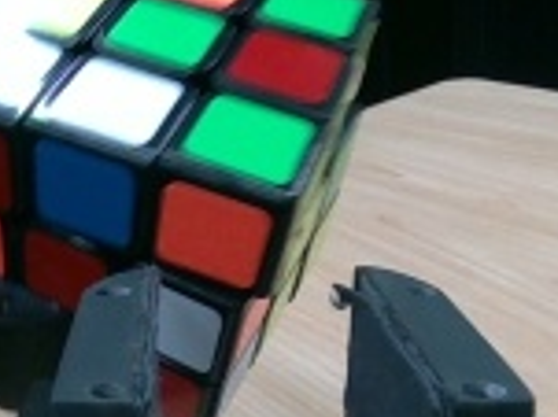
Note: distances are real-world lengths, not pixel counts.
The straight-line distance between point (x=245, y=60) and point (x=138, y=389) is 2.5 in.
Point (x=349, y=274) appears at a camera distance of 16.7 in.
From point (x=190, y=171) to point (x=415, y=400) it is 1.7 in.
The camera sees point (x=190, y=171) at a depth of 4.1 in.
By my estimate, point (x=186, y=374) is 5.0 in from the camera.
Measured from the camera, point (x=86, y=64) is 4.5 in away.
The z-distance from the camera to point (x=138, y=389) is 2.8 in.
